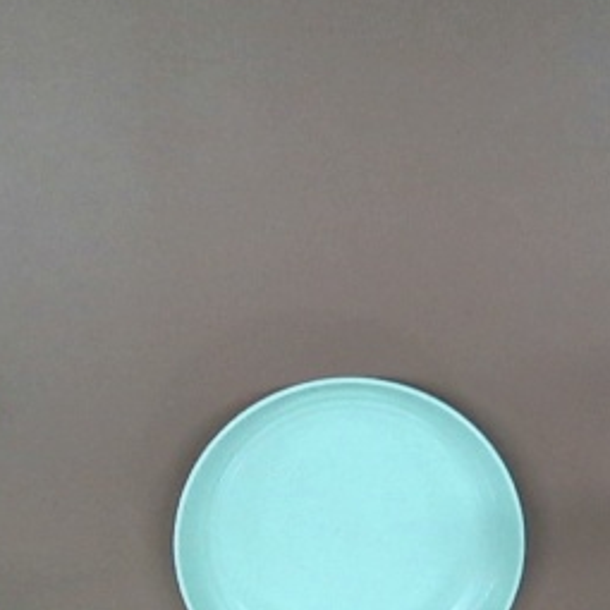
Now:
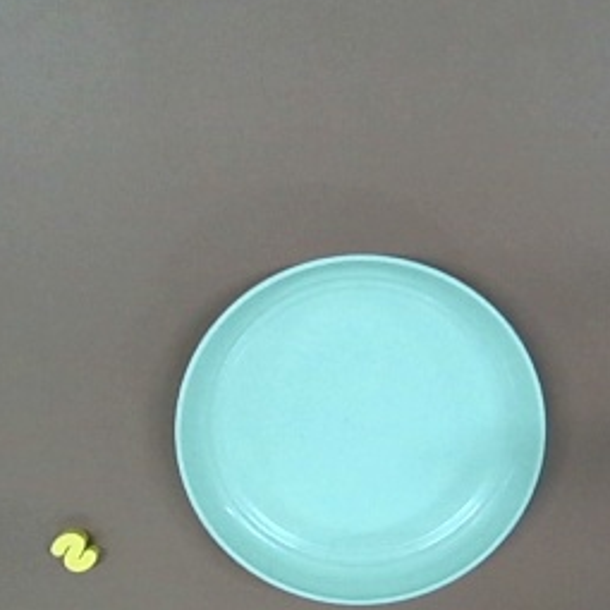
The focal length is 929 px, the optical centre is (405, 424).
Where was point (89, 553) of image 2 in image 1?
out of view
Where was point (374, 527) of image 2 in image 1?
out of view
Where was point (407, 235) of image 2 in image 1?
[395, 359]
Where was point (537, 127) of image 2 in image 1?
[514, 263]
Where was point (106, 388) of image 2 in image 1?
[110, 498]
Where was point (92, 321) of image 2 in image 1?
[100, 435]
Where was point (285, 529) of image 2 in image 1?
out of view
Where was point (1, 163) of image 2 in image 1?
[23, 291]
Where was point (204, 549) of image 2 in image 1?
out of view
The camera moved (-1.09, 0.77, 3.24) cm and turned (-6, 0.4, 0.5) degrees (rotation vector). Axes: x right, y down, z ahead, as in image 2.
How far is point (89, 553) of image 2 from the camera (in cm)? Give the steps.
Match in image 1: out of view, so can't triangulate
Depth ≈ 53.0 cm
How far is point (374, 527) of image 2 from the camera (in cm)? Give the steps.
Match in image 1: out of view, so can't triangulate
Depth ≈ 53.8 cm
